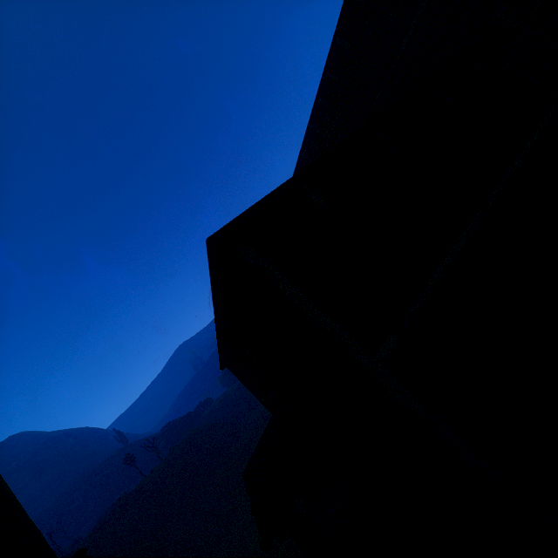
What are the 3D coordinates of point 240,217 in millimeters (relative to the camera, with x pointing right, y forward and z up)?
(-425, 3055, 673)

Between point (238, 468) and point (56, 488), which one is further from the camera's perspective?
point (56, 488)

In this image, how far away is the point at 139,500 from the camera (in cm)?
2412

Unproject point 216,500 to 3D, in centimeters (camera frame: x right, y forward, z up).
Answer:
(-499, 2233, -1769)

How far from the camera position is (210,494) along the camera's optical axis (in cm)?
2297

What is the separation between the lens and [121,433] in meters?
52.6

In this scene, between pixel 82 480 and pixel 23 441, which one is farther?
pixel 23 441

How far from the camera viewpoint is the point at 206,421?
41.0 metres

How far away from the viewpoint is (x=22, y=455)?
59.7m

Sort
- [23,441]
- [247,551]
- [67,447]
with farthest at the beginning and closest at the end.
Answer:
[23,441]
[67,447]
[247,551]

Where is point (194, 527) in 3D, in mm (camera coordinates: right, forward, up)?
(-6125, 20312, -18059)

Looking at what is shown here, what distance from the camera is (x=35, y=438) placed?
6575 cm

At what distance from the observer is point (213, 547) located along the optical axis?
1858 cm

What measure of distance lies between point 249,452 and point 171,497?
7069mm

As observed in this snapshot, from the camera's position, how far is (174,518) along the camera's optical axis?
20.9 metres

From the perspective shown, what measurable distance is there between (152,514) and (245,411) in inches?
815

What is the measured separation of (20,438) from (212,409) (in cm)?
5603

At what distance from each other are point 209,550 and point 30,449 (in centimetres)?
6772

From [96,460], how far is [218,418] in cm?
3406

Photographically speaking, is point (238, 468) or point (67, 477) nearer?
point (238, 468)

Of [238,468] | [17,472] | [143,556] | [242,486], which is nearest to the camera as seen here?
[143,556]

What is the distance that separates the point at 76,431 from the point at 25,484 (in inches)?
705

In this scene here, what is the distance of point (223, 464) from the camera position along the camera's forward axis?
2627cm
